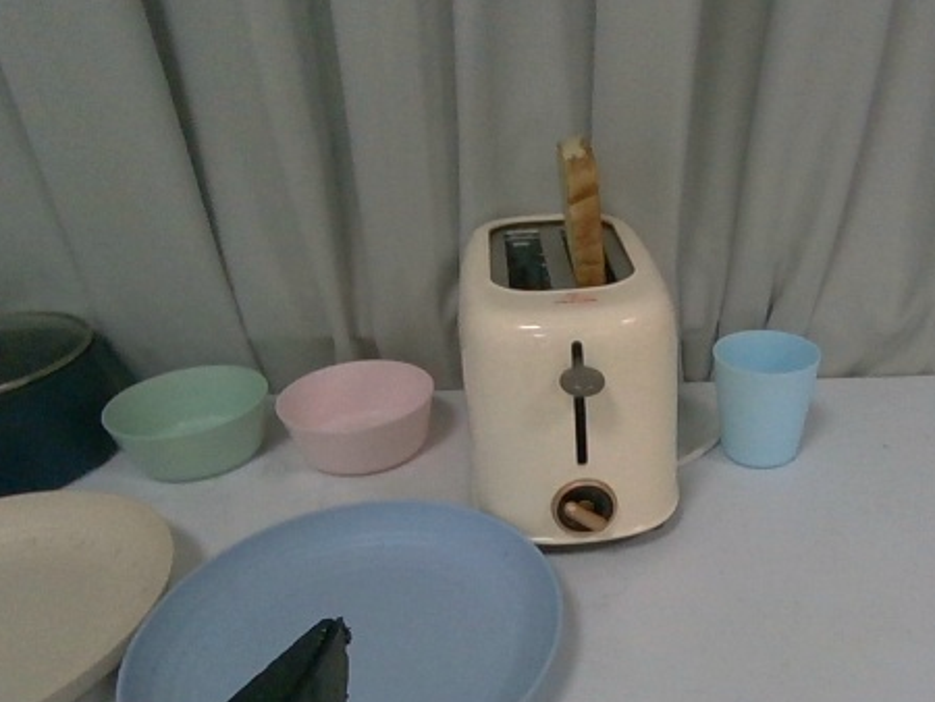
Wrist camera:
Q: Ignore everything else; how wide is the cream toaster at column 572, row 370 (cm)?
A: 12.7 cm
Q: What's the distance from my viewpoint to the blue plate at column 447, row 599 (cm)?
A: Maybe 49.1 cm.
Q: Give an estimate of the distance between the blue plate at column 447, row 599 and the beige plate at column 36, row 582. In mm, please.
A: I'd say 263 mm.
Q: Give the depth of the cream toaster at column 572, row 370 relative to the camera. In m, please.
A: It's about 0.454 m away.
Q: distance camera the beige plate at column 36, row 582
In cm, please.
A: Roughly 51.4 cm from the viewpoint.
